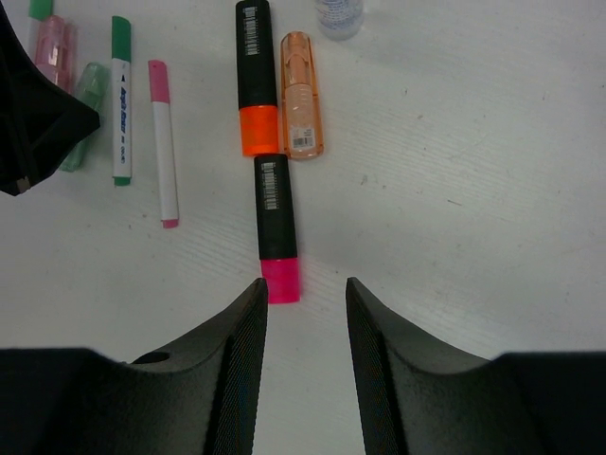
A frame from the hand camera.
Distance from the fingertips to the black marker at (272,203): 119 millimetres.
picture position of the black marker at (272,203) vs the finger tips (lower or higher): Higher.
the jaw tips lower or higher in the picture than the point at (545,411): Higher.
